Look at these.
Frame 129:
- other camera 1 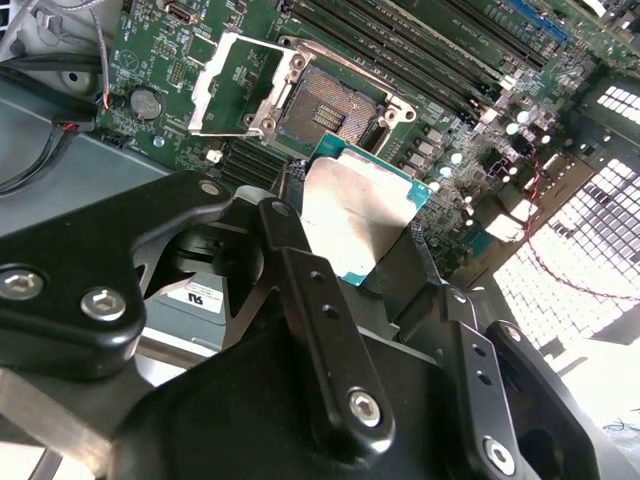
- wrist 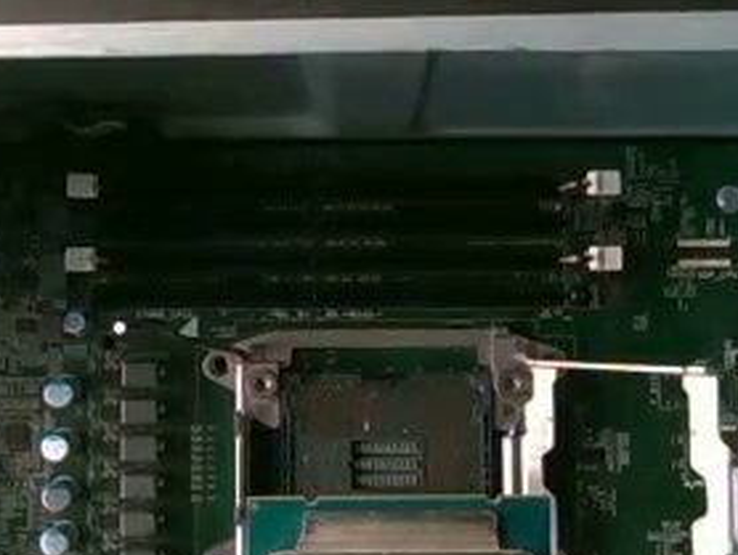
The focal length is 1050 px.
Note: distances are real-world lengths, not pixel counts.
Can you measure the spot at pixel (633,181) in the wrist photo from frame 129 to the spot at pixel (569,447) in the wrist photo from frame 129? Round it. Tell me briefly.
Best guess: 8 centimeters.
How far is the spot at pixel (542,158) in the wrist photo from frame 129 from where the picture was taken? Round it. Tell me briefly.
Estimated at 30 centimeters.
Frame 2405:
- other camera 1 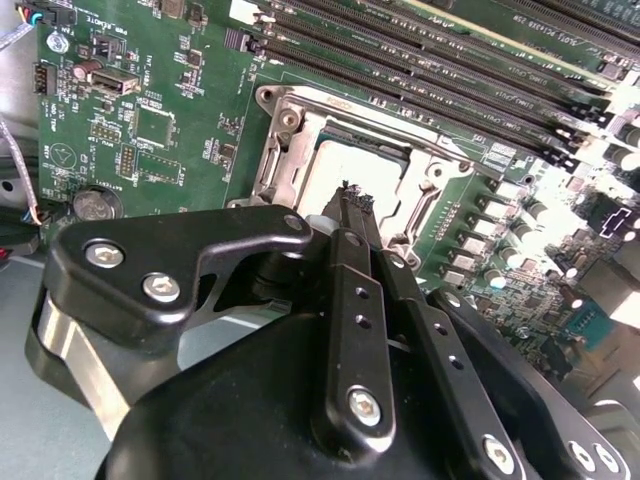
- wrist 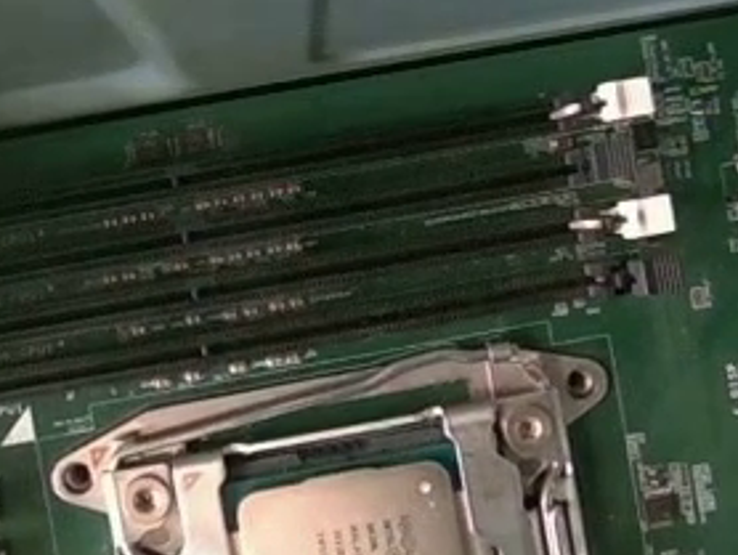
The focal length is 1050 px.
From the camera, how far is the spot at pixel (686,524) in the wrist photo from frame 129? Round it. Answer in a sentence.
The spot at pixel (686,524) in the wrist photo from frame 129 sits about 30 centimeters away.
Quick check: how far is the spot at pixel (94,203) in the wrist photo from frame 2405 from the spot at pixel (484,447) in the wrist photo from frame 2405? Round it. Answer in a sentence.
The distance is about 8 centimeters.
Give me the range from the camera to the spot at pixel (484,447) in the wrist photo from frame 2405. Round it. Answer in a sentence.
The camera is 19 centimeters from the spot at pixel (484,447) in the wrist photo from frame 2405.
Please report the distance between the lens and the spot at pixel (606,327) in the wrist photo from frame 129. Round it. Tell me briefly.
Around 30 centimeters.
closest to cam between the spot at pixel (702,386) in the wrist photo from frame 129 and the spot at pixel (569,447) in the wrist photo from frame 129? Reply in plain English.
Closer: the spot at pixel (702,386) in the wrist photo from frame 129
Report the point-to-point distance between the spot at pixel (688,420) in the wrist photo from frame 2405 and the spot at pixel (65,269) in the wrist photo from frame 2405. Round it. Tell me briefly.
Best guess: 12 centimeters.
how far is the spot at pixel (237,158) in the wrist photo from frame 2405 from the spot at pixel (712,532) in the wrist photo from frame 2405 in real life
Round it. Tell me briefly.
Approximately 11 centimeters.
